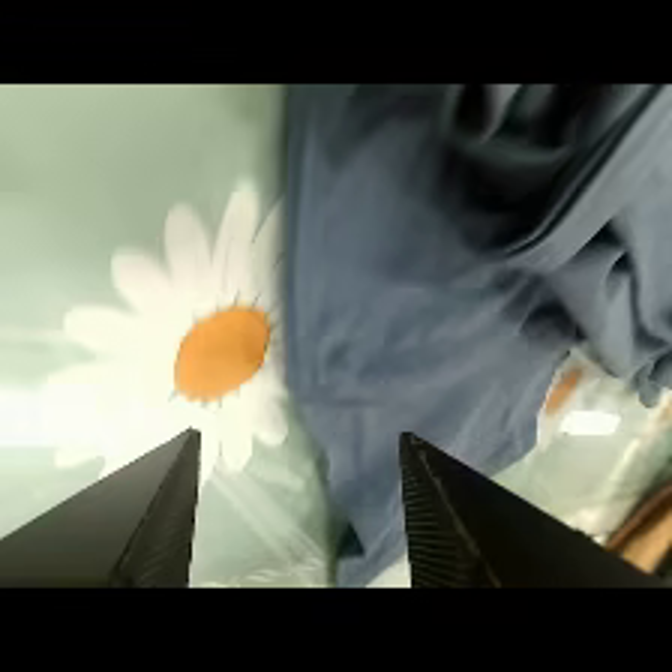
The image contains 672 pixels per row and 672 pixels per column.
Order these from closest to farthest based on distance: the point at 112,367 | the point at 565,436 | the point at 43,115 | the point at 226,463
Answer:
1. the point at 43,115
2. the point at 112,367
3. the point at 226,463
4. the point at 565,436

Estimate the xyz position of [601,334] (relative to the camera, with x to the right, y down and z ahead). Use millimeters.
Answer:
(174, -8, 435)

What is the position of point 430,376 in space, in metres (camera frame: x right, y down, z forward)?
(0.054, 0.013, 0.334)

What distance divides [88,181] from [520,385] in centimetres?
30.6

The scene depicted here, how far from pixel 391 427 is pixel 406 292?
76 mm

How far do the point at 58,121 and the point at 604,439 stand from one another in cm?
55.3

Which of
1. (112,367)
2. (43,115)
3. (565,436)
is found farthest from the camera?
(565,436)

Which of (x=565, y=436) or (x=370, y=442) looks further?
(x=565, y=436)

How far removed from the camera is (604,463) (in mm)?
649

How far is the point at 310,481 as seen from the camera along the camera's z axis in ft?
1.034

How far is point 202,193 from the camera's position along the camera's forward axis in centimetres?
20.4

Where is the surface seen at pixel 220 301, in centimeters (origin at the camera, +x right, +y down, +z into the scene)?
(-2.9, -1.5, 22.7)

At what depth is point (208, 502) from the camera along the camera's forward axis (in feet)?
0.894

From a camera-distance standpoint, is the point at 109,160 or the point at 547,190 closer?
the point at 109,160

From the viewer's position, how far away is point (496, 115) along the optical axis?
0.892ft

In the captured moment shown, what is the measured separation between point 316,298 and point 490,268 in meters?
0.107

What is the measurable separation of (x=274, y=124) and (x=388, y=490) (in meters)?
0.215

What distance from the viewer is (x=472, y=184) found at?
0.953ft

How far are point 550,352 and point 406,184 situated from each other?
20.3cm

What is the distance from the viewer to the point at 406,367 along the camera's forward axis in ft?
1.049

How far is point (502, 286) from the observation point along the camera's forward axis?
0.345 m

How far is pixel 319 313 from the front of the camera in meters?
0.263
